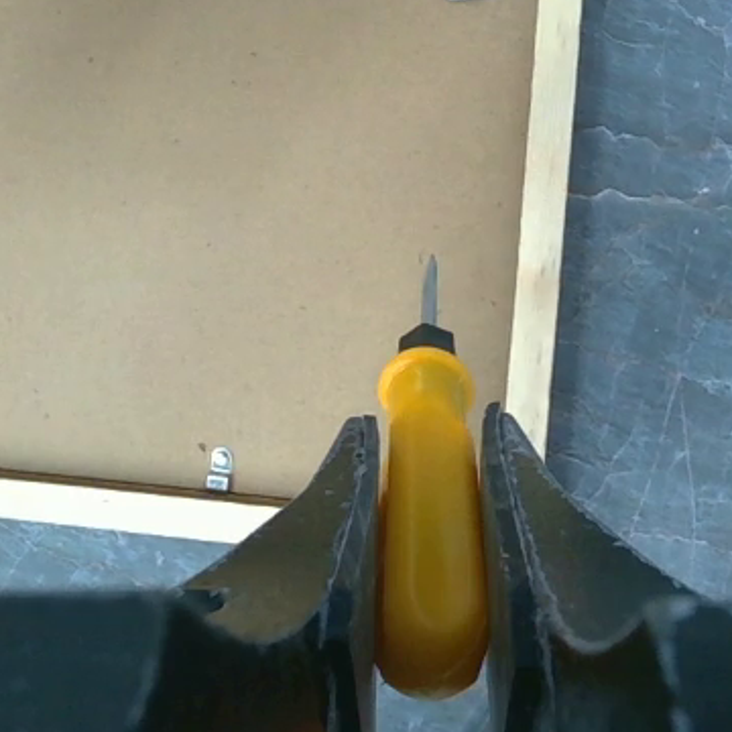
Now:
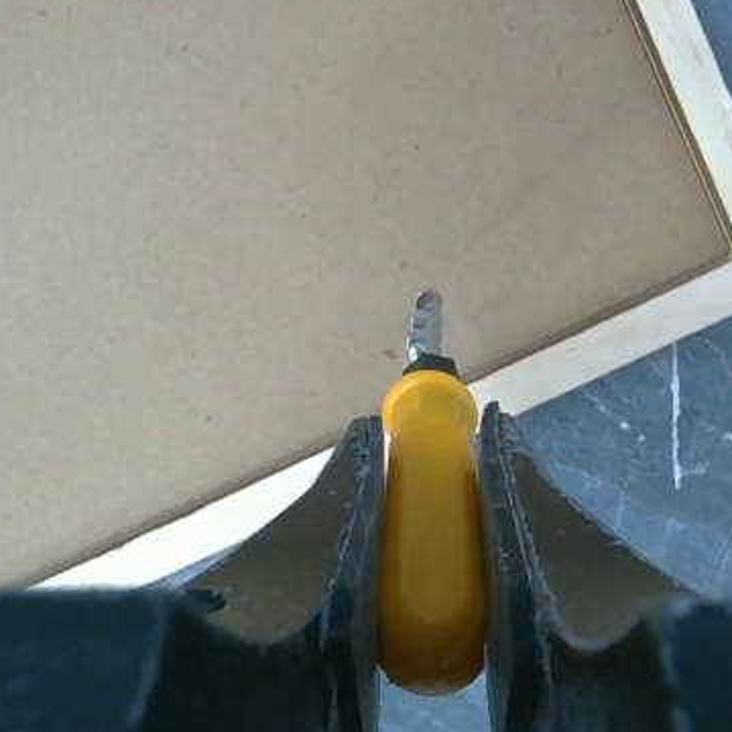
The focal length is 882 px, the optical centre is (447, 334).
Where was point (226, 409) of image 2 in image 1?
[80, 333]
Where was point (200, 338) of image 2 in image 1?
[44, 279]
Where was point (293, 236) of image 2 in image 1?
[94, 174]
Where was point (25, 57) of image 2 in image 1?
out of view
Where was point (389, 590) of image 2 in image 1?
on the gripper
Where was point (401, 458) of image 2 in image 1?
on the gripper
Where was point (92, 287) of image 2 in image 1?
out of view
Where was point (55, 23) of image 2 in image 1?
out of view
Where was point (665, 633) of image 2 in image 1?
on the gripper
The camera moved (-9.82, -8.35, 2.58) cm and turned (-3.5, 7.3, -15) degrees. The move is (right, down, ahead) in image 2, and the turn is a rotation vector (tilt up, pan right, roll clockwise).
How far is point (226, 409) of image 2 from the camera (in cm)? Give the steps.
Same point in image 1: (80, 333)
Lens distortion: small
Without the rotation = (80, 333) rotated by (3.5, -7.3, 15) degrees = (-40, 161)
Disparity in x = -40 − 226 = -266 px
Pixels from centre = -40 − 447 = -487 px
Depth = (focal length × move right − pixels from centre × move ahead) ÷ disparity = (882 × (-9.82) − (-487) × 2.58) ÷ (-266) = (-8661.24 − (-1256.46)) ÷ (-266) = -7404.78 ÷ (-266) = 27.8 cm
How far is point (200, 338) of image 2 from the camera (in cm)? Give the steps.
Same point in image 1: (44, 279)
Lens distortion: small
Without the rotation = (44, 279) rotated by (3.5, -7.3, 15) degrees = (-66, 93)
Disparity in x = -66 − 200 = -266 px
Pixels from centre = -66 − 447 = -513 px
Depth = (focal length × move right − pixels from centre × move ahead) ÷ disparity = (882 × (-9.82) − (-513) × 2.58) ÷ (-266) = (-8661.24 − (-1323.54)) ÷ (-266) = -7337.7 ÷ (-266) = 27.6 cm
